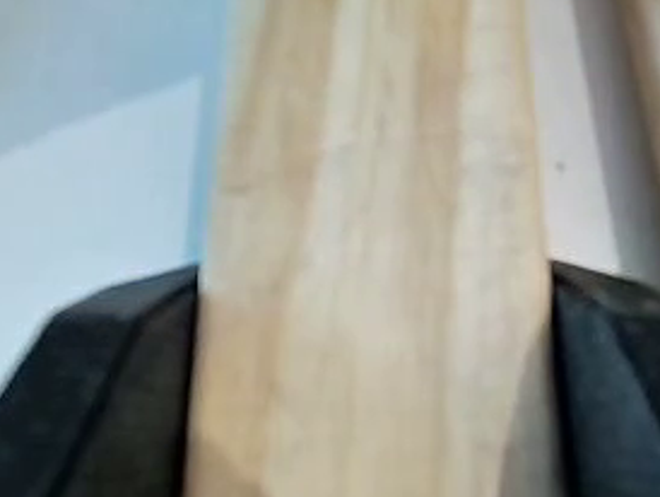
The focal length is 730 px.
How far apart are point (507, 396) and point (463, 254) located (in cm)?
1.7

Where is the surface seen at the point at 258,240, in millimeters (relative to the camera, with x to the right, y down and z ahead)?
(-9, -1, 90)

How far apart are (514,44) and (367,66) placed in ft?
0.065

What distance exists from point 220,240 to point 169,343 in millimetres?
17

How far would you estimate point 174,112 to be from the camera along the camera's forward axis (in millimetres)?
116

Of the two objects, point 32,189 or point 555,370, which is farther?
point 32,189

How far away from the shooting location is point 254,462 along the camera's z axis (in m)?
0.078

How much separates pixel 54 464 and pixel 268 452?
1.00 inches

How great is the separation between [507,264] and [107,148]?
0.065m

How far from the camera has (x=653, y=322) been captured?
7.1cm

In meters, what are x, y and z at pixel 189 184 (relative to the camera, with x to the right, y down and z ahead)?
(-0.021, -0.010, 0.111)

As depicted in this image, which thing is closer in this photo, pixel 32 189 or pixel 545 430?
pixel 545 430

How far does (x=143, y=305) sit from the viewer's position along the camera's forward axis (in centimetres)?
7.7

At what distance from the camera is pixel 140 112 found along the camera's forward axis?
11.7 cm

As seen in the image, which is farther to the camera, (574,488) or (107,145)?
(107,145)

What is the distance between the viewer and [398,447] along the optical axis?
0.078 meters

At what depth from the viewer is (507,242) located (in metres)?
0.086

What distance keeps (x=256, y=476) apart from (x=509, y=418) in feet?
0.091

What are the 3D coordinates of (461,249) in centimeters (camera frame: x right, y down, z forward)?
(1.6, 0.0, 8.6)

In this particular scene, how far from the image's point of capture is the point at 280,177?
0.093 metres

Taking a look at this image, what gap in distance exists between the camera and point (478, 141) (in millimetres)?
92
